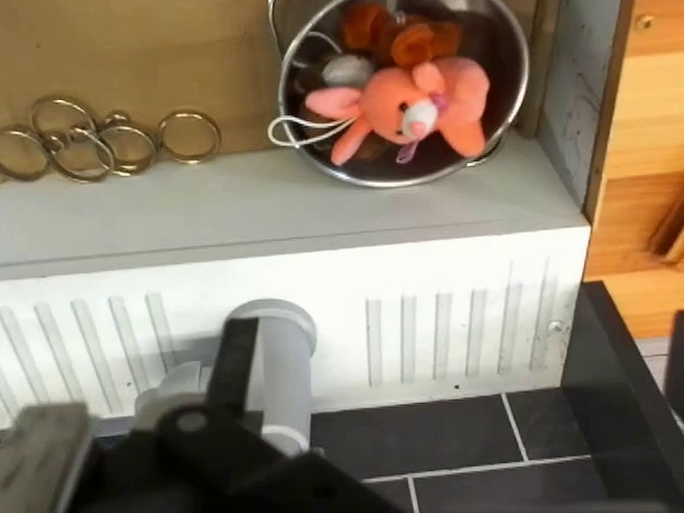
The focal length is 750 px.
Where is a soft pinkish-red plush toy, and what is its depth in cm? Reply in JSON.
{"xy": [425, 100], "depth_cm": 35.1}
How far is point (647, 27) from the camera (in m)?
0.301
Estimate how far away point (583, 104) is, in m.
0.352
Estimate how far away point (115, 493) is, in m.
0.108
